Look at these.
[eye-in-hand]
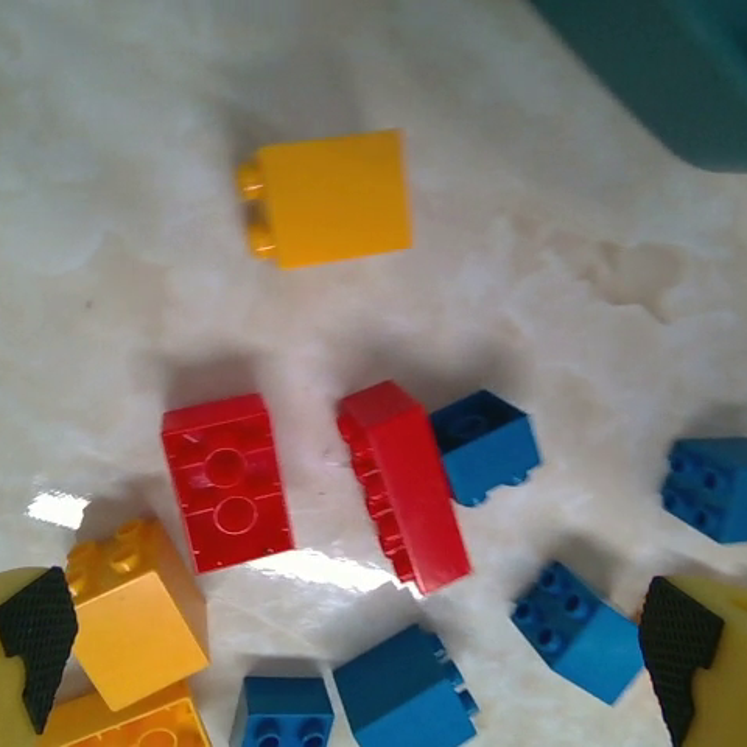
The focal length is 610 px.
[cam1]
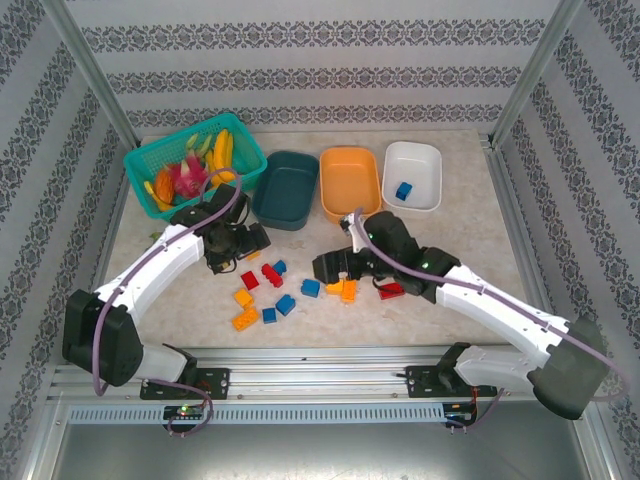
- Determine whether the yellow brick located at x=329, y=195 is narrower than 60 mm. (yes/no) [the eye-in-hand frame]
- Yes
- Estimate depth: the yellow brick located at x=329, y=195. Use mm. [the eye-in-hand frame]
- I'd estimate 160 mm.
